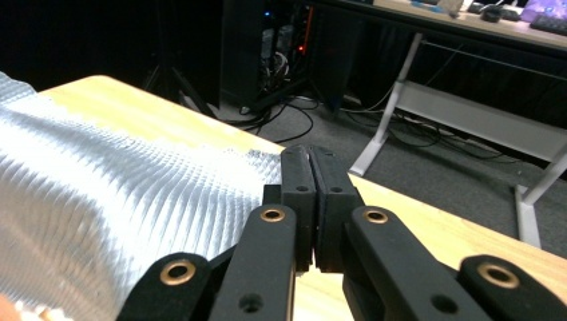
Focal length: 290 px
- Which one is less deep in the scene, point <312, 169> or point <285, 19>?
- point <312, 169>
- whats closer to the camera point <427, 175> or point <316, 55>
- point <427, 175>
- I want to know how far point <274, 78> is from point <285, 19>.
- 34 cm
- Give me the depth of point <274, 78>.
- 171 cm
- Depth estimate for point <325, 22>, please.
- 166 cm
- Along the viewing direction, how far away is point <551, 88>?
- 140 cm
